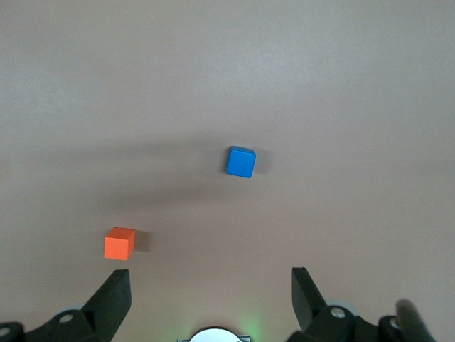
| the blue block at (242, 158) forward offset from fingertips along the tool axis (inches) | 15.0 |
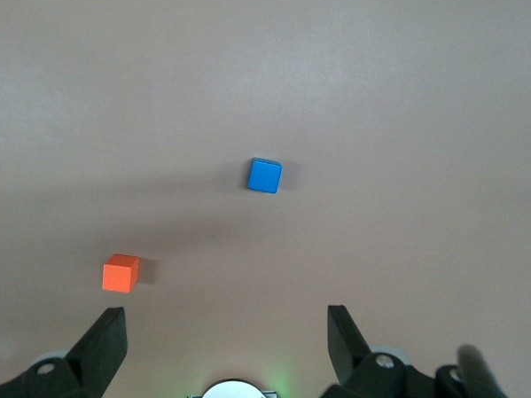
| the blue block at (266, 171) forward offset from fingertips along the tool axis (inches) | 16.6 |
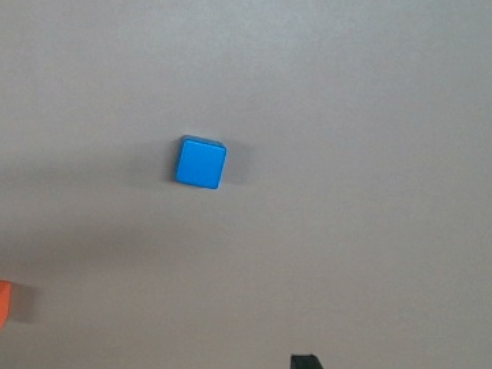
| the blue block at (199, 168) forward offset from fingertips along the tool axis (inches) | 16.6 |
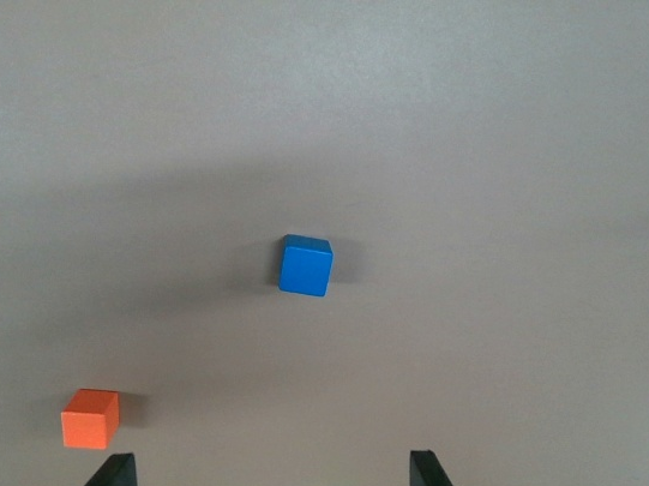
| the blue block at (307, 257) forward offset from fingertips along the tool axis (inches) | 12.6 |
